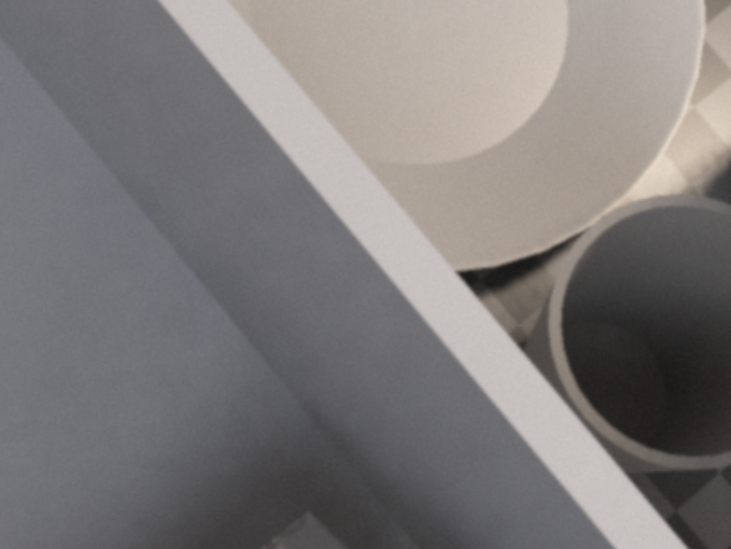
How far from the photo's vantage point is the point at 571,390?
41.3cm

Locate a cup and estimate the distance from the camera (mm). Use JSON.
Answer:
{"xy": [681, 334], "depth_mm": 489}

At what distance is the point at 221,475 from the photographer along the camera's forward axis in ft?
1.591

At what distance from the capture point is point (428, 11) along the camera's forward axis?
0.527m

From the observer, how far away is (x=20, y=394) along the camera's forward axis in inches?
19.04

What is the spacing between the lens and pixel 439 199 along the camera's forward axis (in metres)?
0.506

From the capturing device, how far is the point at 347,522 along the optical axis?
1.596 ft

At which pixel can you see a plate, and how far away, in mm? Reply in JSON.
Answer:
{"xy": [466, 26], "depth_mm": 528}

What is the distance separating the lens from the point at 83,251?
496 mm

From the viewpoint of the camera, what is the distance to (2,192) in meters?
0.497
